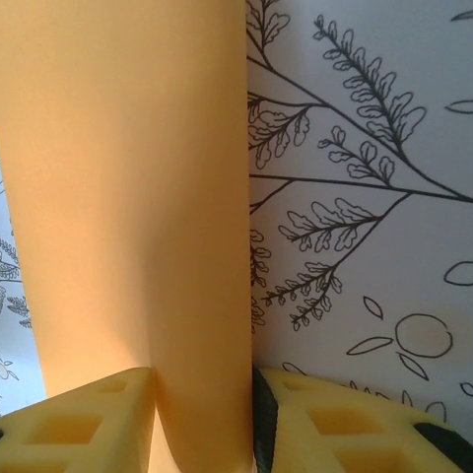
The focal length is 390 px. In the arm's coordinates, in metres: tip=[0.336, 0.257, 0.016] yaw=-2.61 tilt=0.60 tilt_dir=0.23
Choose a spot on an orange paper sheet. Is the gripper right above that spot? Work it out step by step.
Orange paper sheet: pixel (116, 98)
Going straight down, the gripper lands at: (206, 382)
Error right in the picture ~ -0.019 m
Error up in the picture ~ 0.066 m
Picture right, in the arm's axes = (cos(yaw), sin(yaw)) = (cos(-2.61), sin(-2.61)) = (-0.862, -0.507)
Picture up, in the arm's axes = (-sin(yaw), cos(yaw)) = (0.507, -0.862)
Move = error right * picture right + error up * picture up = -0.019 * (-0.862, -0.507) + 0.066 * (0.507, -0.862) = (0.050, -0.047) m
New position = tip + move = (0.336, 0.257) + (0.050, -0.047) = (0.386, 0.210) m
Length of the move = sqrt(0.050**2 + (-0.047)**2) = 0.069 m
Lined up (within 0.02 m)? 0.069 >= 0.02, so no
